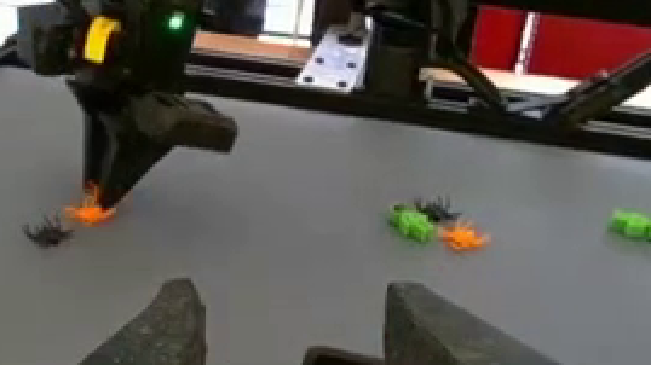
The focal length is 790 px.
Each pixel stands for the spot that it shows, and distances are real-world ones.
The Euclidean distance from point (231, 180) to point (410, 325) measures 0.49 metres.
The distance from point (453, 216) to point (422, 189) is 0.04 metres.
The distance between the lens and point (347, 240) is 0.52 metres.
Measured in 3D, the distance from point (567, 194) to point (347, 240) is 0.19 metres.
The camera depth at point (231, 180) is 0.57 metres.
